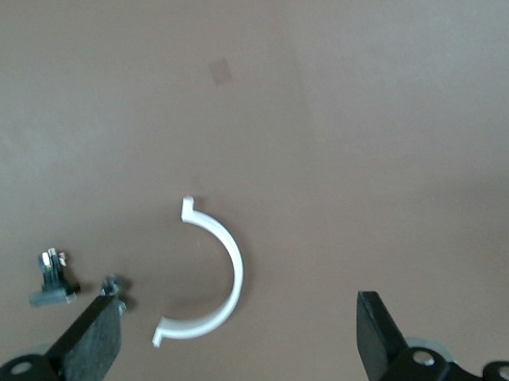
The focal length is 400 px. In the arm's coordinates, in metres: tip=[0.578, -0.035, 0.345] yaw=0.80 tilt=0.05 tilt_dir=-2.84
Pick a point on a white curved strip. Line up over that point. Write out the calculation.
White curved strip: at (171, 328)
Spot straight below the gripper: (270, 181)
Offset right in the image ~ -0.131 m
Offset up in the image ~ -0.187 m
Image right, in the arm's axes = (cos(yaw), sin(yaw)) = (cos(0.80), sin(0.80)) = (0.697, 0.717)
Image up, in the arm's axes = (-sin(yaw), cos(yaw)) = (-0.717, 0.697)
Move = offset right * image right + offset up * image up = -0.131 * (0.697, 0.717) + (-0.187) * (-0.717, 0.697) = (0.043, -0.224) m
New position = tip + move = (0.578, -0.035) + (0.043, -0.224) = (0.621, -0.259) m
Length of the move = sqrt(0.043**2 + (-0.224)**2) = 0.228 m
Lined up to begin with (within 0.02 m)? 0.228 >= 0.02, so no
